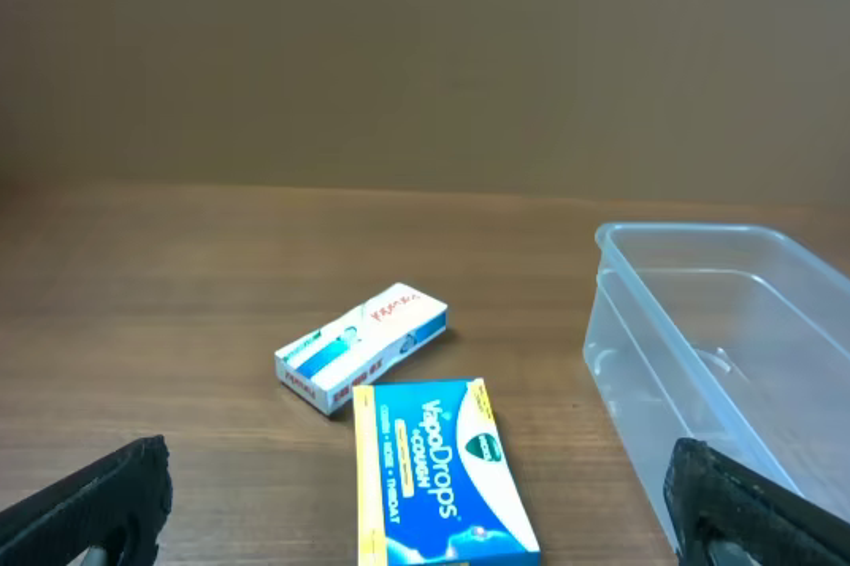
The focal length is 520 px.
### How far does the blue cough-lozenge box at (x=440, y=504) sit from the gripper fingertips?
I'd put it at 6.4 in.

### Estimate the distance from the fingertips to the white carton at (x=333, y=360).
9.2 in.

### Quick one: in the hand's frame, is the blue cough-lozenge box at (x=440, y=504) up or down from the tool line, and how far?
You'd move 5.0 in down.

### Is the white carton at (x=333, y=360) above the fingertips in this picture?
Yes.

